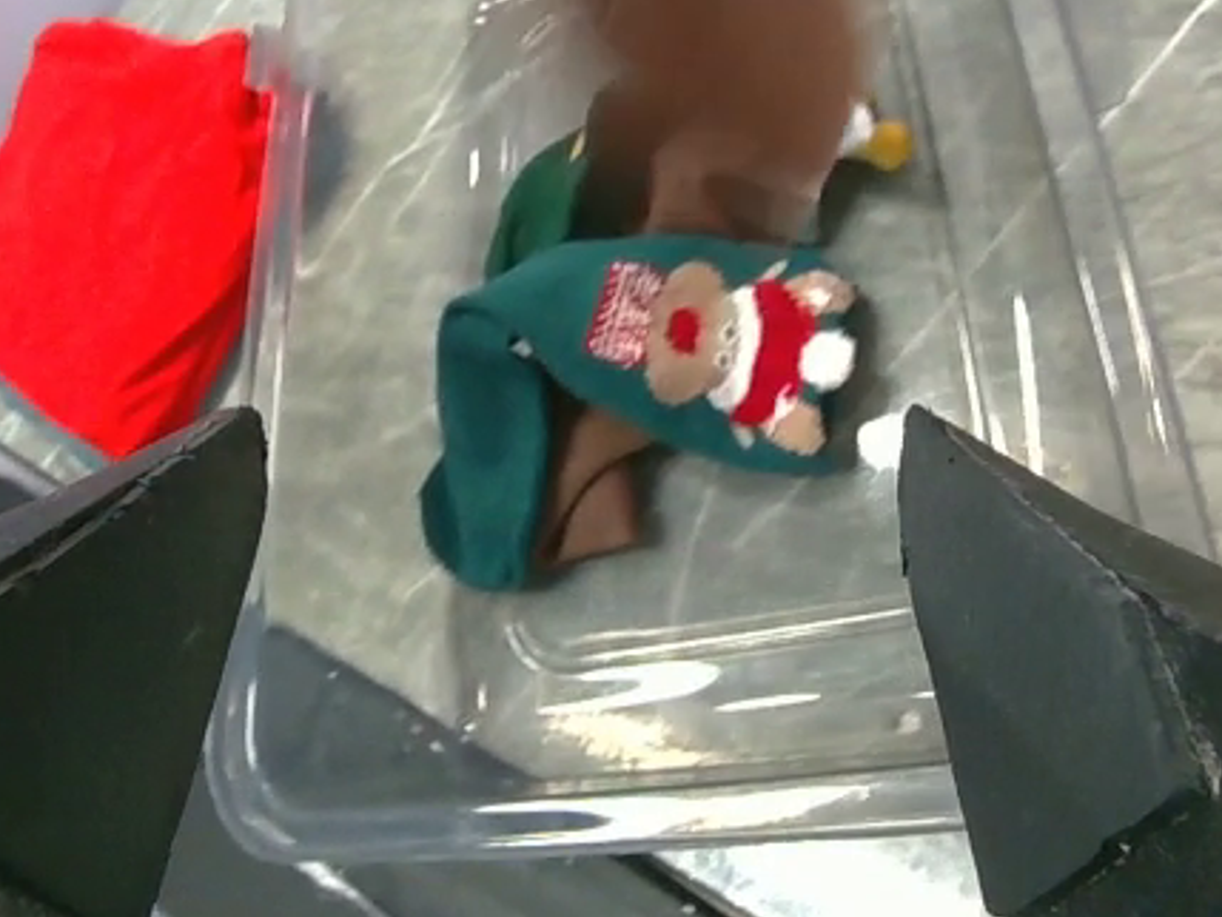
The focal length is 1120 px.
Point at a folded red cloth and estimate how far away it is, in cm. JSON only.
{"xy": [109, 223], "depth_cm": 60.6}
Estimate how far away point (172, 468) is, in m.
0.120
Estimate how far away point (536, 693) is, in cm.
41.5
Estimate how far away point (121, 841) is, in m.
0.107
